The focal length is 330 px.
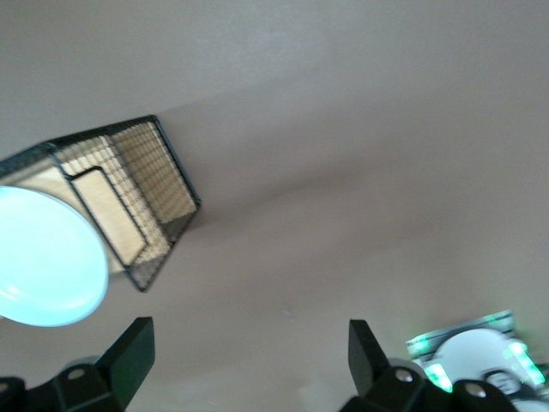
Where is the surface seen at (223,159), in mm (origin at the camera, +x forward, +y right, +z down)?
(521, -83, -75)

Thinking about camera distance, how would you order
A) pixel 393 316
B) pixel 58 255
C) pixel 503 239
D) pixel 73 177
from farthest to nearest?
pixel 393 316, pixel 503 239, pixel 58 255, pixel 73 177

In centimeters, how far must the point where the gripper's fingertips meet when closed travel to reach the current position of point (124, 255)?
29.6

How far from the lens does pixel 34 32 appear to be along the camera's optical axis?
0.458 m

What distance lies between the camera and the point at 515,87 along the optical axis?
477 mm

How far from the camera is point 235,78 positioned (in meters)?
0.478

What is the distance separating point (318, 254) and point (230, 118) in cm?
27.2

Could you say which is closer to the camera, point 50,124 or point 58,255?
point 58,255

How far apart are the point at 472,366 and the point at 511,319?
0.137 m

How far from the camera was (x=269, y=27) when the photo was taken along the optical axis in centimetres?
45.3

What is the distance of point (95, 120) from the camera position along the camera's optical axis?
1.644 feet

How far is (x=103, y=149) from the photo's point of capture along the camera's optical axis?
1.164 feet

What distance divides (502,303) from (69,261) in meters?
0.714

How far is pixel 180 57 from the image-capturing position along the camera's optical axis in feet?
1.536

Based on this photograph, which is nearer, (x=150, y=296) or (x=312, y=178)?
(x=312, y=178)

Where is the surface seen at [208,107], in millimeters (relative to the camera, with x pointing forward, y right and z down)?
(493, -101, -148)

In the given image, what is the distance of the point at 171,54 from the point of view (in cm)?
46.7

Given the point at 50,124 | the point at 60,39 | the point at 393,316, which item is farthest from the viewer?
the point at 393,316

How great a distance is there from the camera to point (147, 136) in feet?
1.554

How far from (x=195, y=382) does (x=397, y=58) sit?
0.709 metres

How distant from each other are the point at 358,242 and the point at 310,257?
0.086 m

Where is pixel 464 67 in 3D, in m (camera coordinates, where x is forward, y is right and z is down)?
(0.468, 0.267, -0.199)

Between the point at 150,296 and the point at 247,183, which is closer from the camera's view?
the point at 247,183

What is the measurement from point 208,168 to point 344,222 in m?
0.239

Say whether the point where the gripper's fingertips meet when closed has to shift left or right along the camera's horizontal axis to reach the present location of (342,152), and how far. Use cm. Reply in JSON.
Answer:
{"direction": "right", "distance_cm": 11.3}

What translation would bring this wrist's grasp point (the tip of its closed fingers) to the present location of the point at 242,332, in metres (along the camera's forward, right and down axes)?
(0.480, -0.056, 0.184)

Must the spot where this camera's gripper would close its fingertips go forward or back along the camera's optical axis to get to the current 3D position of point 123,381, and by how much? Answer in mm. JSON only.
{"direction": "back", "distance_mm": 44}
